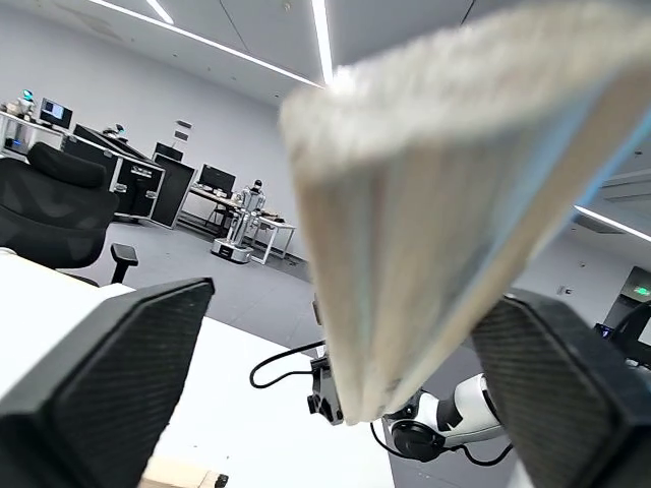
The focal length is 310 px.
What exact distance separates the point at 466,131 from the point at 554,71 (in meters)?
0.035

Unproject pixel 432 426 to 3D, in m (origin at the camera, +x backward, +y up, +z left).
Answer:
(-0.430, -0.224, -0.141)

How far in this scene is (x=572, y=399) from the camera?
0.049 meters

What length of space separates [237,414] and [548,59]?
0.546 metres

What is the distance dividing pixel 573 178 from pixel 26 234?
1.839m

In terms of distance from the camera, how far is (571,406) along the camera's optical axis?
4.9cm

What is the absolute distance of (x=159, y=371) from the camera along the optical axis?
6.7cm

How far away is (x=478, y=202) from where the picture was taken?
65mm

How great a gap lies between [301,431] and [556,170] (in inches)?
21.36

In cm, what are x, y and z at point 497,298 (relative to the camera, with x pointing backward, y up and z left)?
(-7.4, -0.8, -4.0)

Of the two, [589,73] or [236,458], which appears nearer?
[589,73]

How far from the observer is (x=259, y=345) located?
0.735 m

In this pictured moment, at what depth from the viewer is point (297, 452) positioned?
0.463 m

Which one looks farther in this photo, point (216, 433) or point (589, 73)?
point (216, 433)

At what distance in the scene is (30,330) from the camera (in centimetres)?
48.9

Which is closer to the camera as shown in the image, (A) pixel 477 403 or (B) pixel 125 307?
(B) pixel 125 307

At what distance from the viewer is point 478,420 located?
1.322ft

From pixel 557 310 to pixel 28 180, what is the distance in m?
1.946

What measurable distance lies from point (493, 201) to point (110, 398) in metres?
0.082

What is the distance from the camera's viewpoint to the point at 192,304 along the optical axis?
0.082m

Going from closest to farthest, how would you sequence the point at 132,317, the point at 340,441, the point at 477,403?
the point at 132,317, the point at 477,403, the point at 340,441

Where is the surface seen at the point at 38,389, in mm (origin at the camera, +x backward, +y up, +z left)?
(-44, -18, 43)

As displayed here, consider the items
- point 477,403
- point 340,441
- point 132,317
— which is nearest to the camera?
point 132,317
